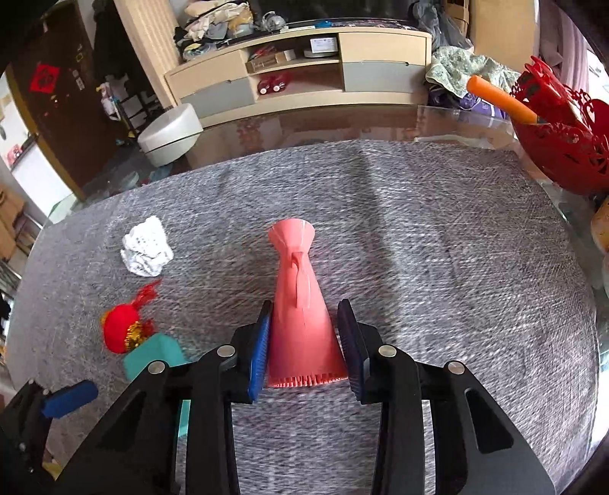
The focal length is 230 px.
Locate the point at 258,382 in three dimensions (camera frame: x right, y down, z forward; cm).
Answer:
(-1.6, 4.7, 7.3)

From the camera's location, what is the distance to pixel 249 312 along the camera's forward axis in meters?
0.136

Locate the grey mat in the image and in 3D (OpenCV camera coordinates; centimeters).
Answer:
[457,266], at (9.9, 1.0, 12.8)

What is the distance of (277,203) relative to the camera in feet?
0.595

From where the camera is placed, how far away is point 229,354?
75 mm

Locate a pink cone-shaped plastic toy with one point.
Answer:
(300, 305)

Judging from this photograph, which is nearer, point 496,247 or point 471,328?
point 471,328

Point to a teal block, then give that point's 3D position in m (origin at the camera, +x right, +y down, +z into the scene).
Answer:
(158, 347), at (-0.086, 0.057, 0.110)

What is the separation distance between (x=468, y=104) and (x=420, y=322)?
4.200 feet

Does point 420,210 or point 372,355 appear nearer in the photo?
point 372,355

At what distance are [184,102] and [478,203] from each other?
152.5 centimetres

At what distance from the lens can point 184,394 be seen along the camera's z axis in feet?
0.206

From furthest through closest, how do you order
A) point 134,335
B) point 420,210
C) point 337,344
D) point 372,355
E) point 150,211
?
point 150,211
point 420,210
point 134,335
point 337,344
point 372,355

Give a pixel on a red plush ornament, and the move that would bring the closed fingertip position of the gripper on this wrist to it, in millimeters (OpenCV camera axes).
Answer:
(123, 332), offset (-120, 18, -16)

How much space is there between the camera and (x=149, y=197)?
0.229 metres

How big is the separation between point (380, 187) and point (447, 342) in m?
0.120

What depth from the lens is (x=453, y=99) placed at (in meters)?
0.815

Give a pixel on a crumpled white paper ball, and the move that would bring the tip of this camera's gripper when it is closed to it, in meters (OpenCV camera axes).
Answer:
(146,251), offset (-0.121, -0.036, 0.020)

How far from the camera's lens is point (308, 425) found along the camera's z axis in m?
0.095

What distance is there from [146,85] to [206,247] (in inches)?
76.20

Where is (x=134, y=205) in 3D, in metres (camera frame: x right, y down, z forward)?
(-0.207, -0.055, 0.228)

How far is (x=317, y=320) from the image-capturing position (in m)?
0.100
